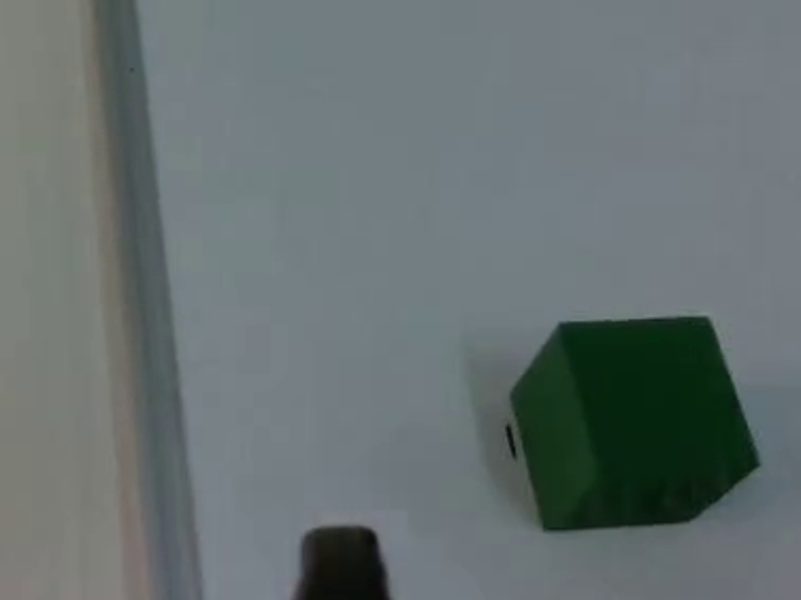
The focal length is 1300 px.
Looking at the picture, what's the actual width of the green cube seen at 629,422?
around 73 mm
